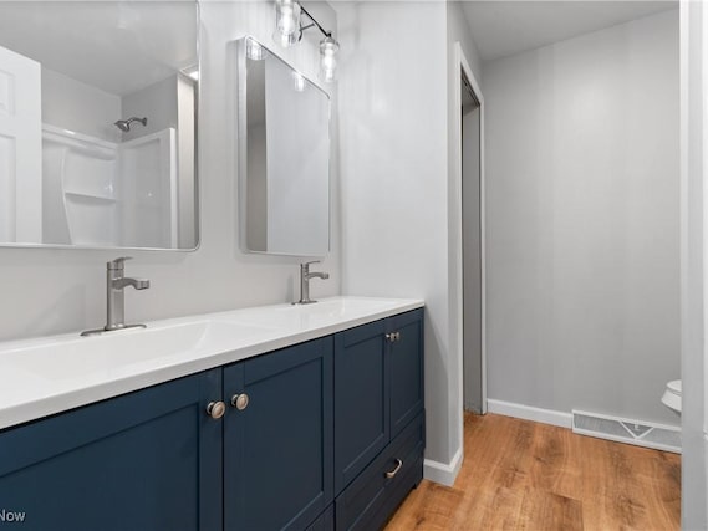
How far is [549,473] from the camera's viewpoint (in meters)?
1.88

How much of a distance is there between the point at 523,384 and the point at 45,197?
2.70m

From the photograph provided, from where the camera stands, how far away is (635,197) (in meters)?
2.26

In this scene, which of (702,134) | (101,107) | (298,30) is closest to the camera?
(702,134)

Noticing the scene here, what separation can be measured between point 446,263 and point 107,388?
1.49m

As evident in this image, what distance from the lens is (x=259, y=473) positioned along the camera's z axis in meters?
0.87

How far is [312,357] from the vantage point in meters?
1.05

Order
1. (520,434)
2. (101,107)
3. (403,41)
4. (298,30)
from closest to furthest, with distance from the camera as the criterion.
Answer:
(101,107) < (298,30) < (403,41) < (520,434)

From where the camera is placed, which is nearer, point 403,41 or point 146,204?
point 146,204

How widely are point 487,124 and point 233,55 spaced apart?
1.88 meters

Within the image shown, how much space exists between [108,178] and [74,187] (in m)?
0.10

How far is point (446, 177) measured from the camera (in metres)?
1.82

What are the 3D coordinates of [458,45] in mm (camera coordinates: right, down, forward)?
(541, -1139, 1970)

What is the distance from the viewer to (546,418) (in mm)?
2478

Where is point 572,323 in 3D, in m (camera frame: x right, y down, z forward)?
(1.40, 0.37, 2.43)

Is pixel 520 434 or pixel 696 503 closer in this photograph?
pixel 696 503

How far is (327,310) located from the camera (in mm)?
1646

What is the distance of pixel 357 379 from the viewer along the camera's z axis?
4.22 ft

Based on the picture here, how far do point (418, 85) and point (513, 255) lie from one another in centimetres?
135

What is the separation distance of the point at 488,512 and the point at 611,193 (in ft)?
6.32

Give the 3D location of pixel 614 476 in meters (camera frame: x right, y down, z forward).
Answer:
(1.26, 1.03, 1.85)

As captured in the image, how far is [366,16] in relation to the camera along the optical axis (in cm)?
204

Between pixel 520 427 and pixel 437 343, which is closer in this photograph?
pixel 437 343
